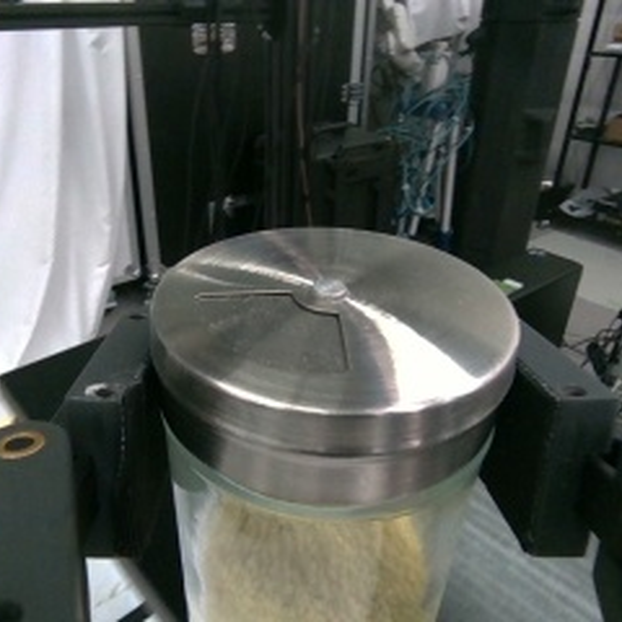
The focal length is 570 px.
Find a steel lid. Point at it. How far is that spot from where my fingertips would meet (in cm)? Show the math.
Where the fingertips would meet: pixel (306, 342), depth ≈ 11.2 cm
Steel lid: pixel (335, 333), depth ≈ 7.8 cm
Ahead = object depth - fingertip depth = 7.8 - 11.2 = -3.4 cm
Right of the fingertips ≈ 0.1 cm
Down from the fingertips ≈ -0.3 cm
Distance = √(ahead² + right² + down²) = √((-3.4)² + 0.1² + (-0.3)²) = 3.4 cm
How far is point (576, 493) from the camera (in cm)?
7.6
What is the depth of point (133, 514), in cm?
7.6
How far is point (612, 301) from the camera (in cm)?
220.2
